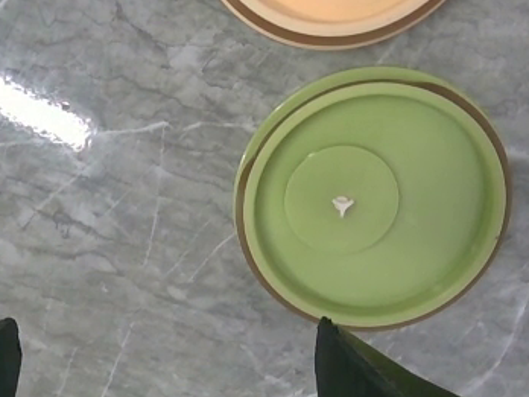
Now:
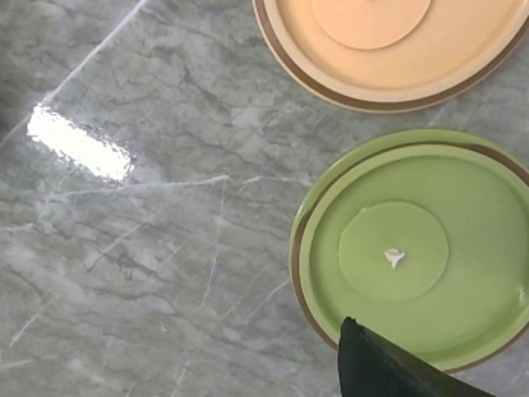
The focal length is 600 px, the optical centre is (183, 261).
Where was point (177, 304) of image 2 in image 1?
[118, 263]
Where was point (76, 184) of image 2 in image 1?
[5, 135]
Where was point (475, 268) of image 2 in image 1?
[426, 215]
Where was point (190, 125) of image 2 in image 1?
[125, 67]
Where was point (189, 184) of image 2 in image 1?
[125, 132]
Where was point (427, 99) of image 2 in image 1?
[376, 33]
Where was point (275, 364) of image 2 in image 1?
[223, 323]
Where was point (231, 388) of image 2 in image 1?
[178, 349]
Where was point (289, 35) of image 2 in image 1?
out of view
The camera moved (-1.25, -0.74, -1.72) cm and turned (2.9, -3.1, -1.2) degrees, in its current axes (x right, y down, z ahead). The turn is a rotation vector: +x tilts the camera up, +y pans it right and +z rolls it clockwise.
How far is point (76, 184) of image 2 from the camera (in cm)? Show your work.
Match in image 1: (5, 135)
Lens distortion: small
Without the rotation = (5, 135) rotated by (-2.9, 3.1, 1.2) degrees = (44, 165)
Parallax in x = 44 - 76 = -32 px
Pixels from centre = 44 - 183 = -139 px
Depth = (focal length × move right - pixels from centre × move ahead) / parallax = (600 × (-1.25) - (-139) × (-1.72)) / (-32) = (-750 - 239.08) / (-32) = -989.08 / (-32) = 30.9 cm
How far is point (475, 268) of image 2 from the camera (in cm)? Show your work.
Match in image 1: (426, 215)
Lens distortion: small
Without the rotation = (426, 215) rotated by (-2.9, 3.1, 1.2) degrees = (465, 250)
Parallax in y = 250 - 268 = -18 px
Pixels from centre = 250 - 261 = -11 px
Depth = (focal length × move down - pixels from centre × move ahead) / parallax = (600 × (-0.74) - (-11) × (-1.72)) / (-18) = (-444 - 18.92) / (-18) = -462.92 / (-18) = 25.7 cm
